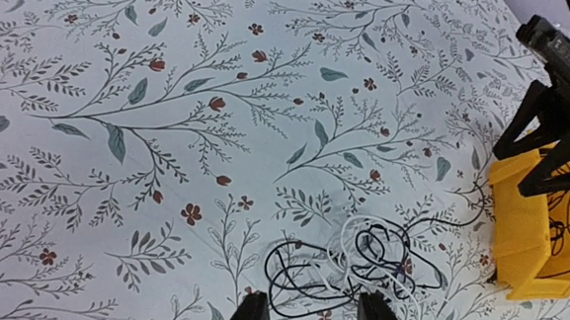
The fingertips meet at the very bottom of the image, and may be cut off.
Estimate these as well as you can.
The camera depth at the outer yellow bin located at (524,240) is 0.28 meters.
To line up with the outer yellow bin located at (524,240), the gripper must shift right.
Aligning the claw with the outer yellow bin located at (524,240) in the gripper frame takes 0.21 meters right and 0.13 meters down.
